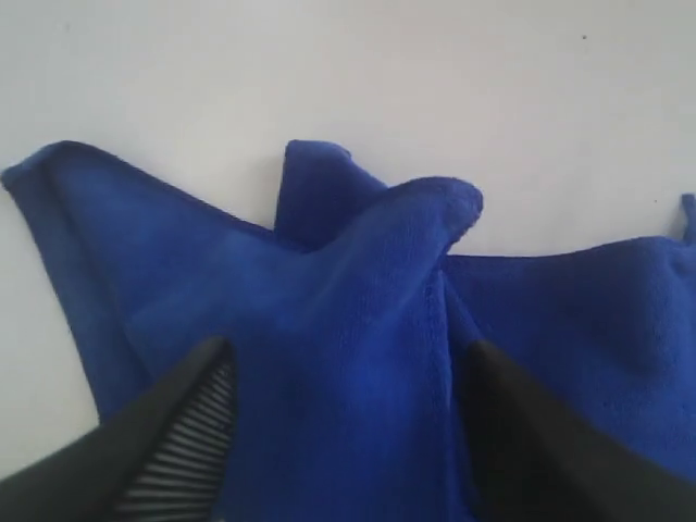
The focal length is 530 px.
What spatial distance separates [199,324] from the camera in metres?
0.238

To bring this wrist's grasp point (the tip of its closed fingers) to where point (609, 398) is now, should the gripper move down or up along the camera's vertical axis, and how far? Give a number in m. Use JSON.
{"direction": "down", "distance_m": 0.030}

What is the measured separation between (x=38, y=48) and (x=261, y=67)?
13.8 centimetres

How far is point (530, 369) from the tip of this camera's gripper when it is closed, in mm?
130

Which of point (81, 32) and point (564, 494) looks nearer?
point (564, 494)

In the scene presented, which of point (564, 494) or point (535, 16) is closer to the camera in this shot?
point (564, 494)

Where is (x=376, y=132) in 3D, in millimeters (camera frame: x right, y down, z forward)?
(15, -53, 268)

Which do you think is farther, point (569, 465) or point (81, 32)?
point (81, 32)

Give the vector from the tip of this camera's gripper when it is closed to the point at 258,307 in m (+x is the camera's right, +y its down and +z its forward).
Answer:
(-0.037, -0.003, 0.109)

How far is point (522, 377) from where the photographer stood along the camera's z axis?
0.099 metres

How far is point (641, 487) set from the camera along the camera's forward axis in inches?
2.62

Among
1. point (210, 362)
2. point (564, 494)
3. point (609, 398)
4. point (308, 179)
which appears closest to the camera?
point (564, 494)

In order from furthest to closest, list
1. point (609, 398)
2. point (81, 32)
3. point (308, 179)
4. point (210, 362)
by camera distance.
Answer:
point (81, 32) → point (308, 179) → point (609, 398) → point (210, 362)

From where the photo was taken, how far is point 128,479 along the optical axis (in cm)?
6.6

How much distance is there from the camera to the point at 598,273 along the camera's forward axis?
221 mm

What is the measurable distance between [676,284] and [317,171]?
0.158 meters

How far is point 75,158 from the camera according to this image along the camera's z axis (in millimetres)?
282

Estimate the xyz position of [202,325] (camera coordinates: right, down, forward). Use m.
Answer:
(-0.063, 0.038, 0.237)

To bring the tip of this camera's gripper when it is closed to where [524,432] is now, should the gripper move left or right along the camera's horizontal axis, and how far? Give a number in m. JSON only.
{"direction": "right", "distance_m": 0.028}

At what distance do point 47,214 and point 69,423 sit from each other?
4.15 inches

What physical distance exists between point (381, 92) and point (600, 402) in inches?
6.74

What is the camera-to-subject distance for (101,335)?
0.851 feet

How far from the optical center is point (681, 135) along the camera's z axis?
0.244 meters

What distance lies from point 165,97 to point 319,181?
10.5cm

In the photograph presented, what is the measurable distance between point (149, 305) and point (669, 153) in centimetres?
24.8

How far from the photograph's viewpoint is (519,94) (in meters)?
0.260

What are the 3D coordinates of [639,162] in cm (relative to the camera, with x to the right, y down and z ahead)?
(13.3, -3.4, 24.5)
